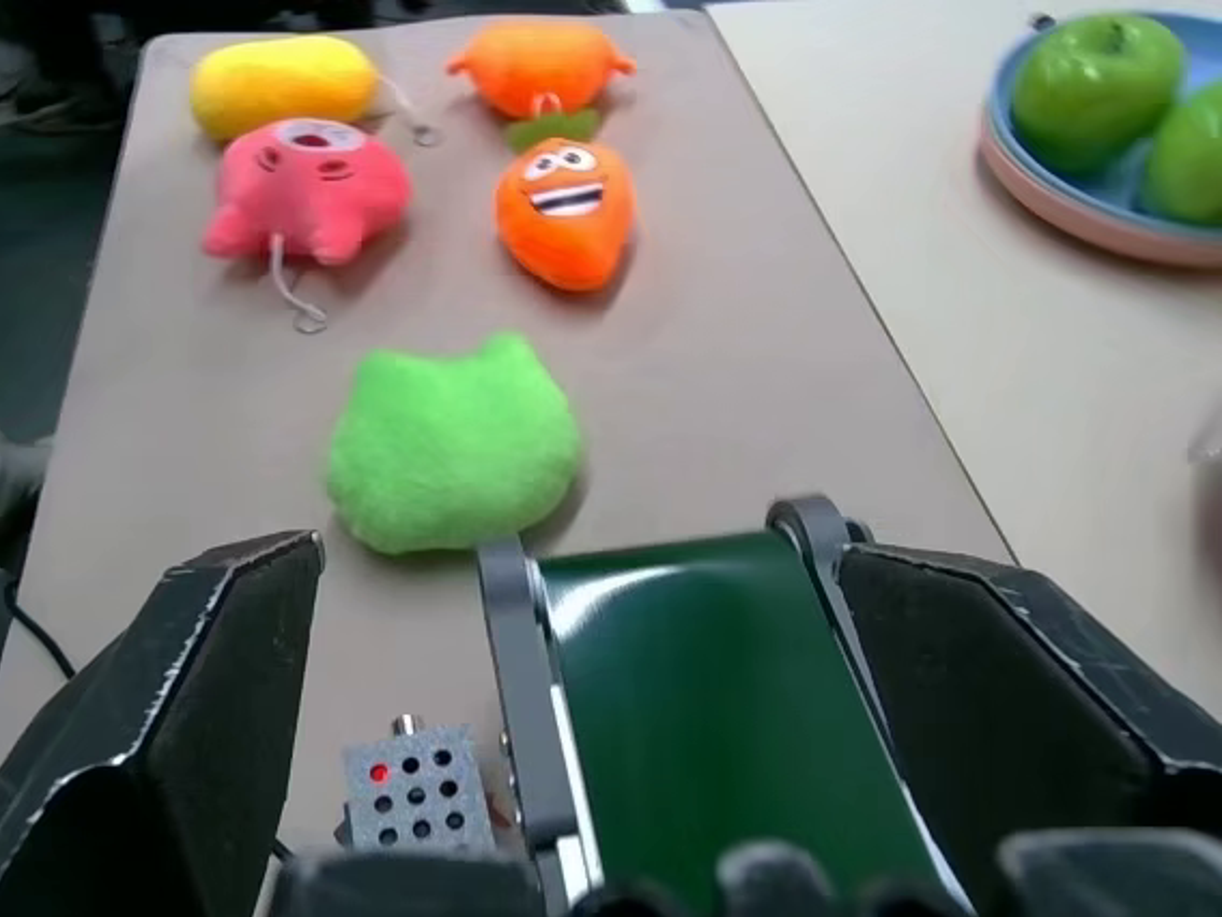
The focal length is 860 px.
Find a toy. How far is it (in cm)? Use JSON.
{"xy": [282, 89], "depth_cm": 46.9}
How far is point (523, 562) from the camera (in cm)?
24.7
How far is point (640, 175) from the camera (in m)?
0.478
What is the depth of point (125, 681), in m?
0.062
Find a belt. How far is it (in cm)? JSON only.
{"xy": [706, 711], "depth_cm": 22.6}
